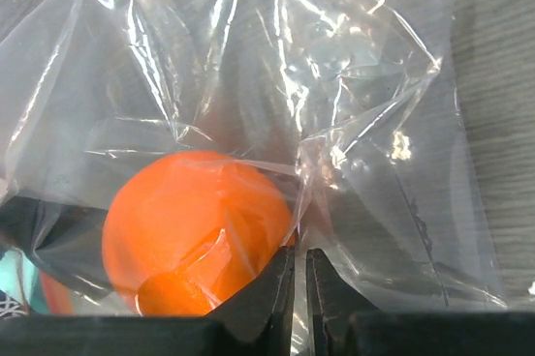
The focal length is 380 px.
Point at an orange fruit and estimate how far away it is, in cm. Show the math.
Location: (199, 222)
Opposite edges: (116, 287), (262, 174)
Apparent size = √((262 - 116)² + (287 - 174)²) = 185 px
True size ≈ 6.9 cm
Depth = focal length × true size / apparent size = 380 × 6.9 / 185 = 14.2 cm
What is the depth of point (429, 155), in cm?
13.9
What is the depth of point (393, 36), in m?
0.134
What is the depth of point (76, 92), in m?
0.249
